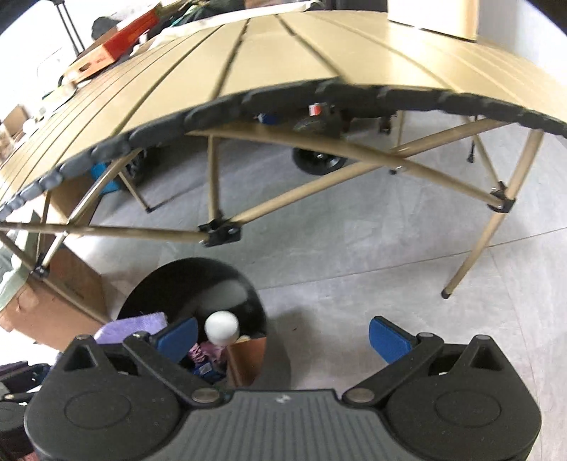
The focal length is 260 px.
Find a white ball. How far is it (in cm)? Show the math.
Pixel: (221, 325)
Endpoints: (220, 310), (222, 346)
Apparent span = √((222 − 220)² + (346 − 310)²) = 36 px
Physical span ≈ 6.5 cm
Distance from the camera = focal length × physical span / apparent span = 260 × 6.5 / 36 = 46.9 cm
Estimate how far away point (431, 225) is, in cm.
63.3
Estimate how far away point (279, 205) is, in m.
0.28
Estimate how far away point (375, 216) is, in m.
0.68
